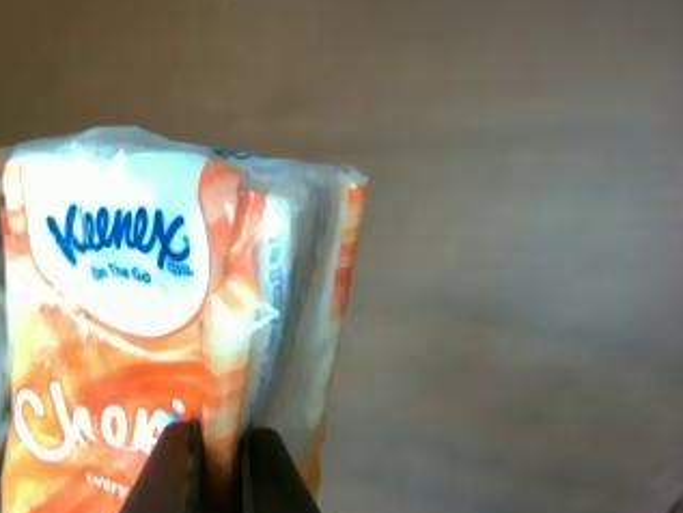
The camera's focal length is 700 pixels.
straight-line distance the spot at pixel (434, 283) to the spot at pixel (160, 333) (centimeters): 30
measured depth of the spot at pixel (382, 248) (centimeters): 40
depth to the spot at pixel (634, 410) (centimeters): 36
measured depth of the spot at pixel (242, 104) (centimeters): 43
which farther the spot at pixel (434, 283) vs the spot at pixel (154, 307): spot at pixel (434, 283)
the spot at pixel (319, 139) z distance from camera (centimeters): 41
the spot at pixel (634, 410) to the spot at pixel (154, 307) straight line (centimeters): 32
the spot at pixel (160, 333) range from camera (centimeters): 9
